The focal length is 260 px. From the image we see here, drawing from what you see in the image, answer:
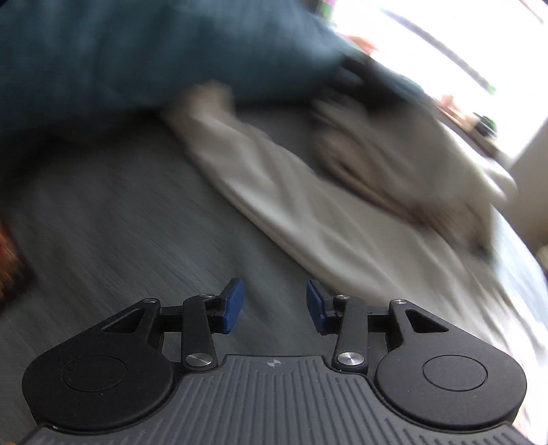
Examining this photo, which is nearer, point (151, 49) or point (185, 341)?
point (185, 341)

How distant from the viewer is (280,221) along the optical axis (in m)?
0.24

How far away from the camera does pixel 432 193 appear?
0.32 meters

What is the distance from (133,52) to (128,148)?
0.11 m

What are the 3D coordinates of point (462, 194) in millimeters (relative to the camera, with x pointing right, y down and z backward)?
(326, -53, -360)

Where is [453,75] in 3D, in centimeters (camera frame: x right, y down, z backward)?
(152.2, -127.6, -151.4)

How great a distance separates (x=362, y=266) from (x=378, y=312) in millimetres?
154

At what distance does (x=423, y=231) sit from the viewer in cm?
30.7

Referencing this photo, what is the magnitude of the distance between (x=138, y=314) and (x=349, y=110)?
1.419ft

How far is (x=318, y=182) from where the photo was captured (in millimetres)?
310

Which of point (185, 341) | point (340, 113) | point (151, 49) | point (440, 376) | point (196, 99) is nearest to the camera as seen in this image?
point (440, 376)

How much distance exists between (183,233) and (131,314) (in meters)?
0.13

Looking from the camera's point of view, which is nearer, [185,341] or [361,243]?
[185,341]

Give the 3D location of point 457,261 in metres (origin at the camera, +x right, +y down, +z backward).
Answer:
(0.272, 0.055, -0.312)

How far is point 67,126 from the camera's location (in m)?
0.17

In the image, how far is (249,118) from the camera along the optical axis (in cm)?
35.4

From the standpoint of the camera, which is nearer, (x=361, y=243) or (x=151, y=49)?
(x=151, y=49)

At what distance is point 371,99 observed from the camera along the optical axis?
378 millimetres

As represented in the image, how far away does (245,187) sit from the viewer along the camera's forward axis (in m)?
0.26

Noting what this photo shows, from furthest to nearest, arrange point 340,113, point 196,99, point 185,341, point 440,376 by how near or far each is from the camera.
point 340,113
point 196,99
point 185,341
point 440,376

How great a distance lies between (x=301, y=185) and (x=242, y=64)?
18.0 cm

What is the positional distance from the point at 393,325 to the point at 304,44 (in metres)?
0.47

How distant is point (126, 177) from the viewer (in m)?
0.21
